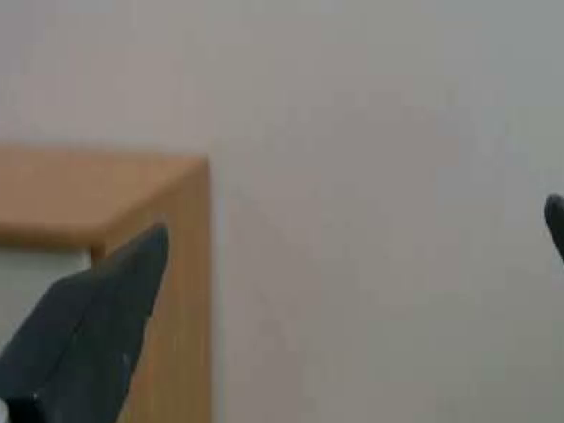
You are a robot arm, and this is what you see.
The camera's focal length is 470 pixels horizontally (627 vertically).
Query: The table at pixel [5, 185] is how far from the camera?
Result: 49.0 cm.
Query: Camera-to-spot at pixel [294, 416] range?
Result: 70.1 cm.
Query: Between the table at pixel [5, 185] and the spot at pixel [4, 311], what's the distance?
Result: 13.4 cm.
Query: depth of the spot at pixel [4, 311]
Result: 39.8 cm.
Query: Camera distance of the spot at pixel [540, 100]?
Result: 56.4 cm.
